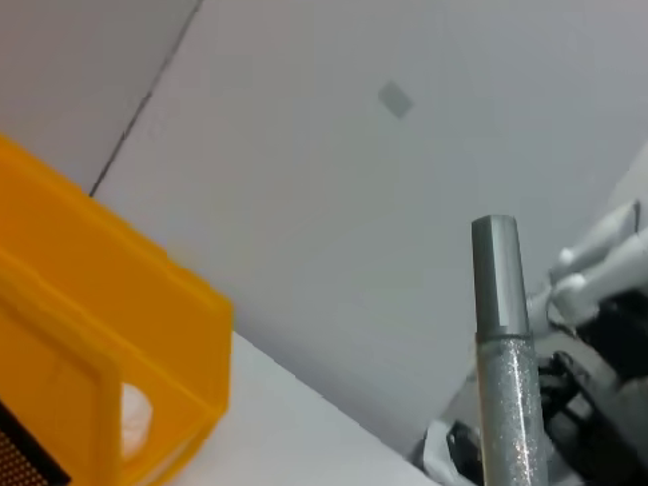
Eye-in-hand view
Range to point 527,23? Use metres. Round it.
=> 0.71 m.
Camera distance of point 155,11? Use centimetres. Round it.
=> 71 cm.
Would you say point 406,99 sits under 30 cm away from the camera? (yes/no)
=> No.
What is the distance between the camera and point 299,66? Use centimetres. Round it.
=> 76 cm.
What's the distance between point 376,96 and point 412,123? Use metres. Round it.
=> 0.04 m.
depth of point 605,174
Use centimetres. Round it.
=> 72 cm.
